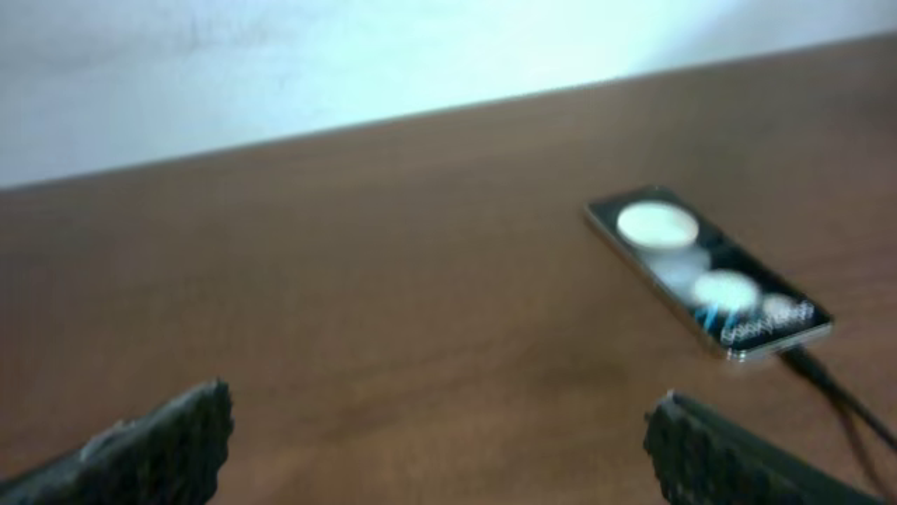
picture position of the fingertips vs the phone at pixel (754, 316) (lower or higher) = lower
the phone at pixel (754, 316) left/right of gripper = right
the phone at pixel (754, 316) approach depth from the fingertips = 0.151 meters
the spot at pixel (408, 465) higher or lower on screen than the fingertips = lower
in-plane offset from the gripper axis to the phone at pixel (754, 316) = 0.180 meters to the right; 0.077 meters down
